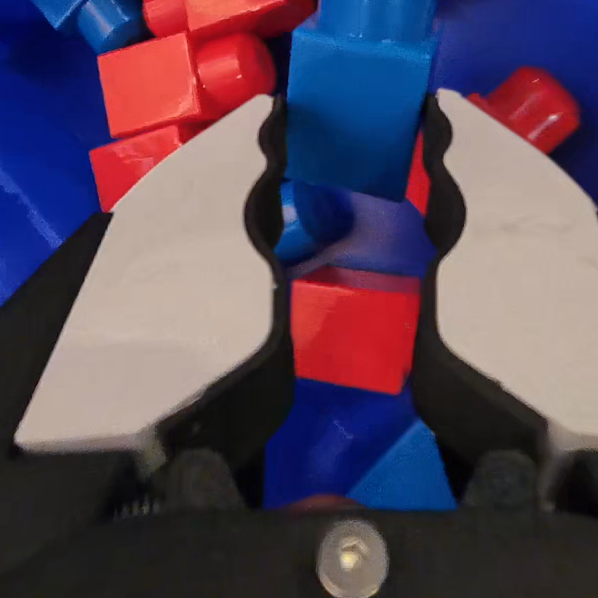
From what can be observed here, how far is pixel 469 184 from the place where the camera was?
94 mm

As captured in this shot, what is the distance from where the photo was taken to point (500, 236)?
85 millimetres

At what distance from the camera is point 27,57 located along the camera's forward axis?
25.6 centimetres

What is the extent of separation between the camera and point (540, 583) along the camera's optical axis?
0.175ft

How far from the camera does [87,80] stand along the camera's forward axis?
249 millimetres

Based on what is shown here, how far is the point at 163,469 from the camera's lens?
7.1 cm

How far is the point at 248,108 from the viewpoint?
115 millimetres

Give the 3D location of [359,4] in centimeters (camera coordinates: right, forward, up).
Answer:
(1.3, 11.2, 6.3)

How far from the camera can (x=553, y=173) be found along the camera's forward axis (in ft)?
0.309

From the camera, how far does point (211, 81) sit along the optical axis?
197 mm
